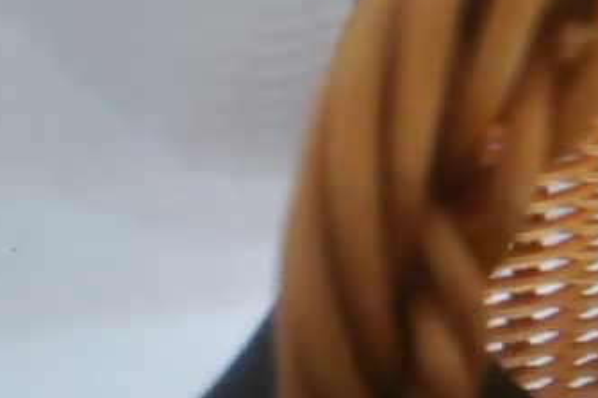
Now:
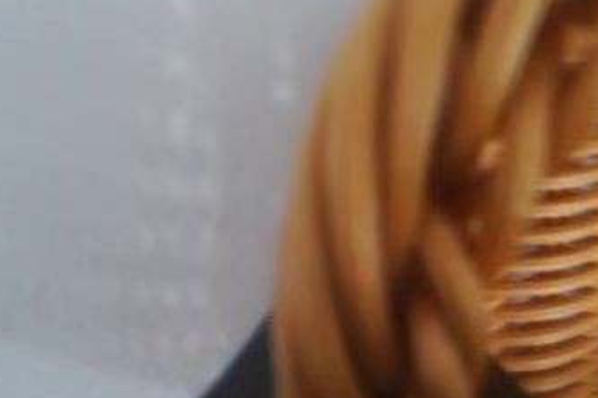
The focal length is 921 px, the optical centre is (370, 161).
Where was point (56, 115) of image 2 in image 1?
[108, 36]
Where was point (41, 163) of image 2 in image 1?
[90, 71]
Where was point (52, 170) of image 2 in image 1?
[96, 78]
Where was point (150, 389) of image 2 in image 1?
[133, 269]
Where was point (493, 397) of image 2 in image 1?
on the gripper
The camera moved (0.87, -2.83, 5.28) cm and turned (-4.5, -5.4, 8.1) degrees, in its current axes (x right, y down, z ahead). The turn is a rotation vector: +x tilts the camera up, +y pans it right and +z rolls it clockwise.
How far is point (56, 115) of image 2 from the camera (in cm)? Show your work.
Same point in image 1: (108, 36)
Lens distortion: small
Without the rotation = (108, 36) rotated by (4.5, 5.4, -8.1) degrees = (177, -3)
Disparity in x = 177 - 56 = 121 px
Pixels from centre = 177 - 370 = -193 px
Depth = (focal length * move right - pixels from centre * move ahead) / disparity = (921 * 0.87 - (-193) * 5.28) / 121 = (801.27 - (-1019.04)) / 121 = 1820.31 / 121 = 15.0 cm
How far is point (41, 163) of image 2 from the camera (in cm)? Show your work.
Same point in image 1: (90, 71)
Lens distortion: small
Without the rotation = (90, 71) rotated by (4.5, 5.4, -8.1) degrees = (165, 34)
Disparity in y = 34 - 163 = -129 px
Pixels from centre = 34 - 161 = -127 px
Depth = (focal length * move down - pixels from centre * move ahead) / disparity = (921 * (-2.83) - (-127) * 5.28) / (-129) = (-2606.43 - (-670.56)) / (-129) = -1935.87 / (-129) = 15.0 cm
